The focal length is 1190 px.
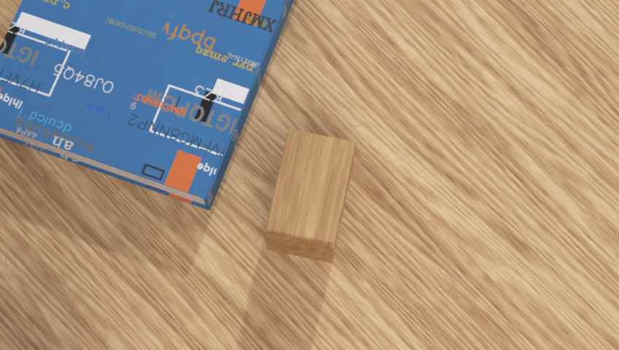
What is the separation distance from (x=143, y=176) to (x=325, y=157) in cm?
10.6

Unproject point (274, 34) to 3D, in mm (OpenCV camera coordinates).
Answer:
(-21, -84, 714)

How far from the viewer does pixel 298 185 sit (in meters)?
0.656

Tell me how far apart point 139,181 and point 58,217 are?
2.02 inches

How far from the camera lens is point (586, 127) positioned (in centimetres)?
71.7

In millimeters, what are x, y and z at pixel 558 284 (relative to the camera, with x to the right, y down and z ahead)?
(144, 63, 689)

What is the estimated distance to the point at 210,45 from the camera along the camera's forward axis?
705 mm

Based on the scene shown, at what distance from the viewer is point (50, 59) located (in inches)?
27.63

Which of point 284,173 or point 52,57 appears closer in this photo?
point 284,173

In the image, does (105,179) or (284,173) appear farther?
(105,179)

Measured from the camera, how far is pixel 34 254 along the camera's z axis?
692 millimetres

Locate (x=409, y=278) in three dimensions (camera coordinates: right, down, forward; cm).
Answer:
(5.8, 6.0, 68.9)

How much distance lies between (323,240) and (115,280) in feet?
0.421

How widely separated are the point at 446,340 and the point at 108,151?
0.222 m

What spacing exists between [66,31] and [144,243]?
134mm

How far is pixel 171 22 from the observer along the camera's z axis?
0.709 metres

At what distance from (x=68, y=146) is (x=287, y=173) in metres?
0.130

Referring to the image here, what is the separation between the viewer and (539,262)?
692mm

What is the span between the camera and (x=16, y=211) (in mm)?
699

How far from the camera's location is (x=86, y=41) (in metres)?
0.705
